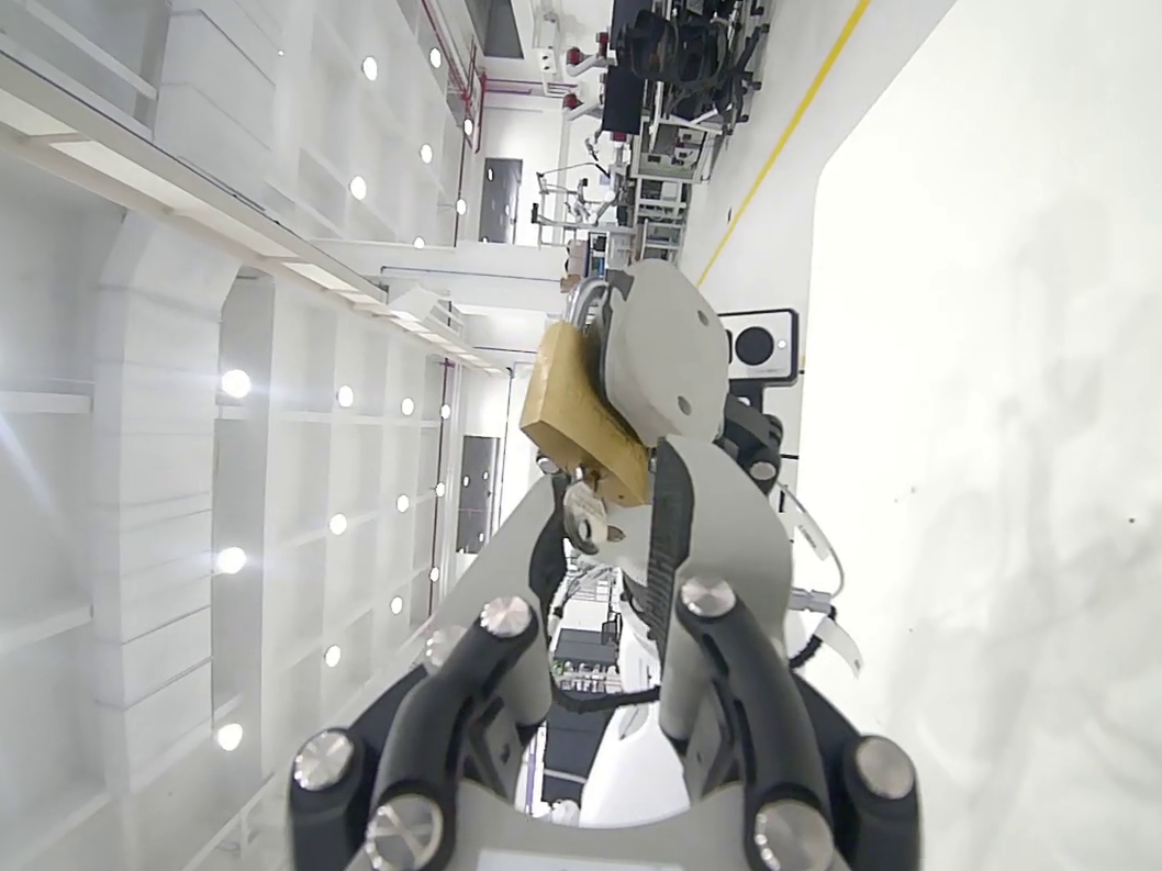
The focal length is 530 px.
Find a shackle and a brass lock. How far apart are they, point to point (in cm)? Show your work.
Shackle: at (588, 299), depth ~ 16.8 cm
Brass lock: at (578, 421), depth ~ 15.5 cm
Difference across the image ~ 4.0 cm
Depth difference = 16.8 - 15.5 = 1.3 cm
Total distance = sqrt(difference across the image**2 + depth difference**2) = sqrt(4.0**2 + 1.3**2) = 4.2 cm
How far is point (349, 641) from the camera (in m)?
6.056
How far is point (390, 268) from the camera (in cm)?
524.1
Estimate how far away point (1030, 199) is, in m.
0.283
